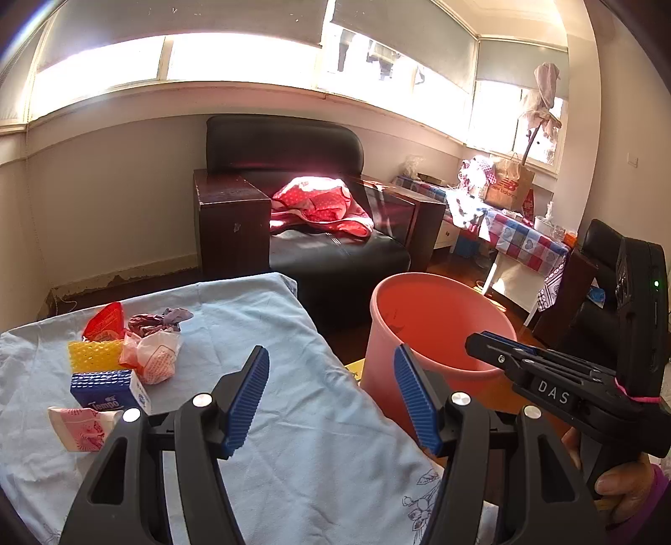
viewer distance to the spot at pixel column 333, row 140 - 45.3 inches
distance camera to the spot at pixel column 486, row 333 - 6.8 inches
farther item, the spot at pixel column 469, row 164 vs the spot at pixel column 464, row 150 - The spot at pixel column 464, row 150
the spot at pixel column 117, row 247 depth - 37.9 inches
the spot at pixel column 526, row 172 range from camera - 50.7 inches
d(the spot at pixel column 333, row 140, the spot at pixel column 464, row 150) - 60.4 inches
